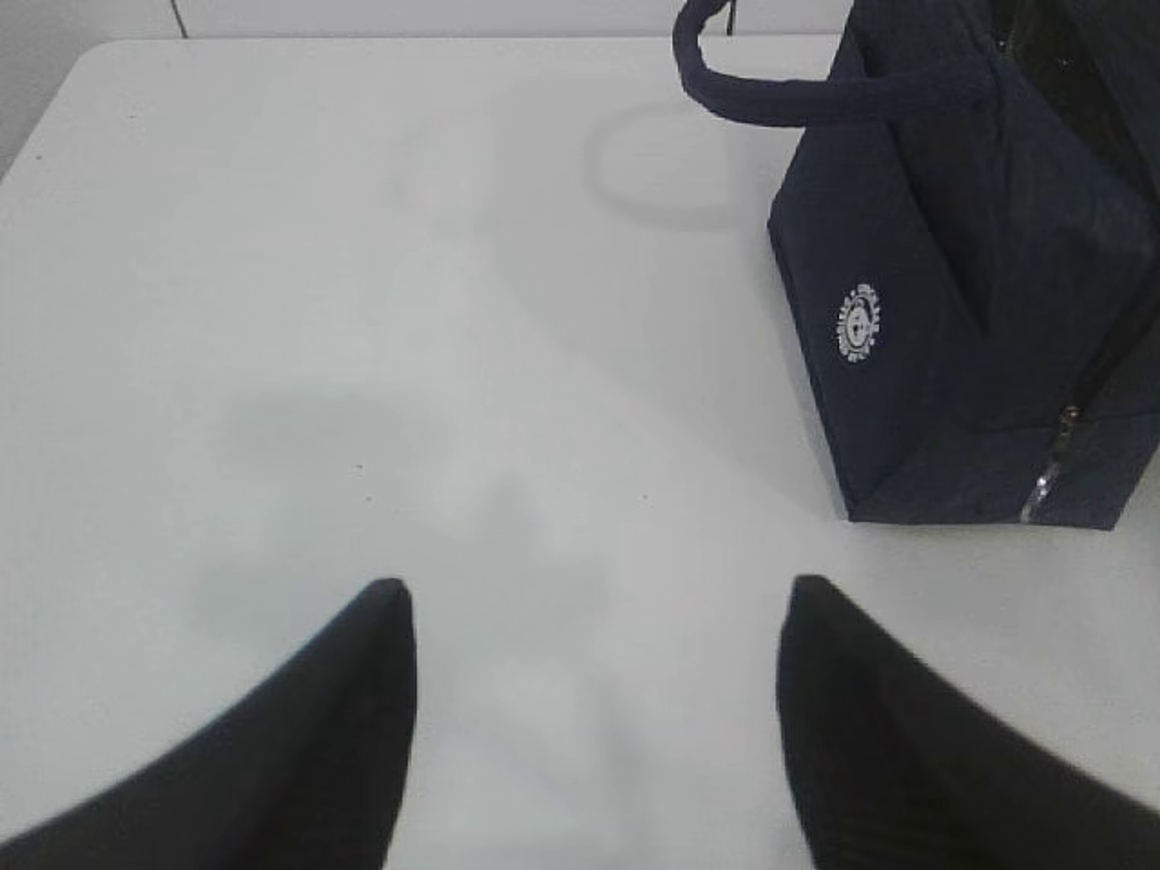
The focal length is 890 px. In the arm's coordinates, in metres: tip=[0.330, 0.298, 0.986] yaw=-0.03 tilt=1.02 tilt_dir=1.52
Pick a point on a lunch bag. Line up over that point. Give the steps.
Lunch bag: pixel (988, 290)
Going straight down, the gripper lands: below the picture
Gap right in the picture ≈ 0.143 m
Gap up in the picture ≈ 0.176 m
Picture right, in the arm's axes = (cos(yaw), sin(yaw)) = (cos(-0.03), sin(-0.03)) = (1.000, -0.030)
Picture up, in the arm's axes = (-sin(yaw), cos(yaw)) = (0.030, 1.000)
Move = gap right × picture right + gap up × picture up = 0.143 × (1.000, -0.030) + 0.176 × (0.030, 1.000) = (0.148, 0.172) m
Target = tip + move = (0.330, 0.298) + (0.148, 0.172) = (0.478, 0.470) m
Length of the move = √(0.148² + 0.172²) = 0.227 m
Lined up before moving (within 0.02 m)? 0.227 ≥ 0.02, so no
